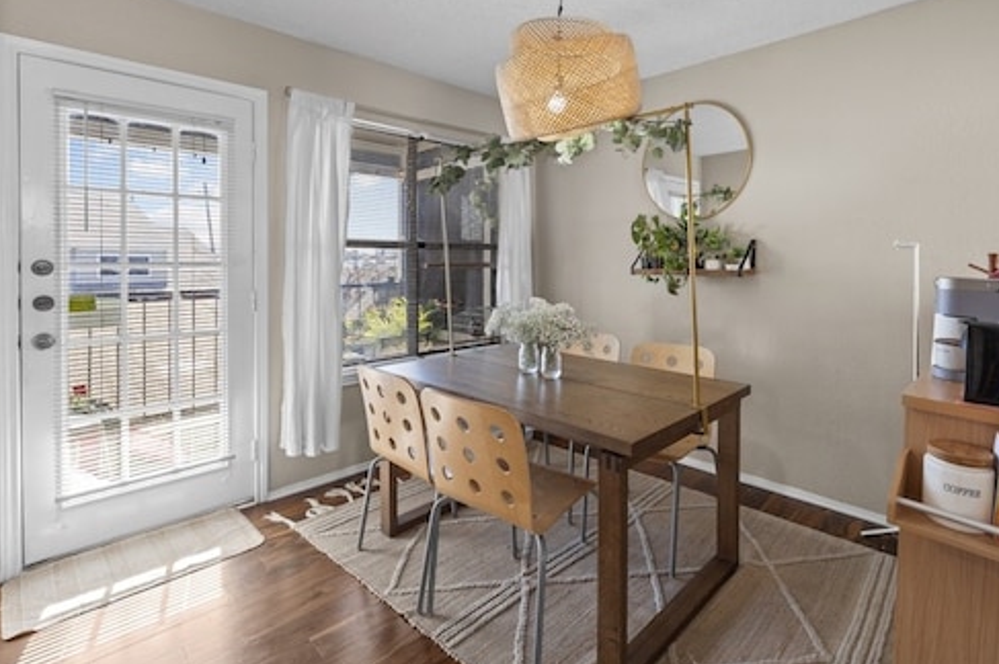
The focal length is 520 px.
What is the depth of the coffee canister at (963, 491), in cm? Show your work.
Endpoints: (958, 440), (958, 530)
Real span ≈ 22.0 cm
Span in pixels = 530 − 440 = 90 px
Distance = focal length × real span / span in pixels = 520 × 22.0 / 90 = 127.1 cm
